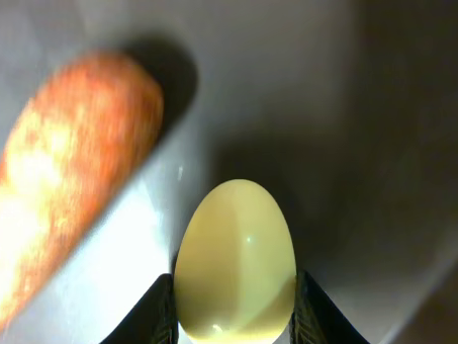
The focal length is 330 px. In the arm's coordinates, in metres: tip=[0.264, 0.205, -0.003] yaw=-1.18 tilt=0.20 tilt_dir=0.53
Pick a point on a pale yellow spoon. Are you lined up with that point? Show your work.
Pale yellow spoon: at (235, 264)
Where the gripper would land: (225, 301)
Gap right in the image: about 0.003 m
Gap up in the image: about 0.014 m
Image right, in the arm's axes = (cos(yaw), sin(yaw)) = (cos(-1.18), sin(-1.18)) = (0.381, -0.925)
Image up, in the arm's axes = (-sin(yaw), cos(yaw)) = (0.925, 0.381)
Move = gap right * image right + gap up * image up = 0.003 * (0.381, -0.925) + 0.014 * (0.925, 0.381) = (0.014, 0.003) m
New position = tip + move = (0.264, 0.205) + (0.014, 0.003) = (0.278, 0.208) m
Distance to move = sqrt(0.014^2 + 0.003^2) = 0.014 m
Lined up (within 0.02 m)? 0.014 < 0.02, so yes
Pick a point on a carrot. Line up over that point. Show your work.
Carrot: at (86, 127)
Where the gripper would land: (225, 301)
Gap right in the image: about -0.027 m
Gap up in the image: about 0.051 m
Image right, in the arm's axes = (cos(yaw), sin(yaw)) = (cos(-1.18), sin(-1.18)) = (0.381, -0.925)
Image up, in the arm's axes = (-sin(yaw), cos(yaw)) = (0.925, 0.381)
Move = gap right * image right + gap up * image up = -0.027 * (0.381, -0.925) + 0.051 * (0.925, 0.381) = (0.037, 0.044) m
New position = tip + move = (0.264, 0.205) + (0.037, 0.044) = (0.301, 0.249) m
Distance to move = sqrt(0.037^2 + 0.044^2) = 0.057 m
Lined up before moving (within 0.02 m)? 0.057 >= 0.02, so no
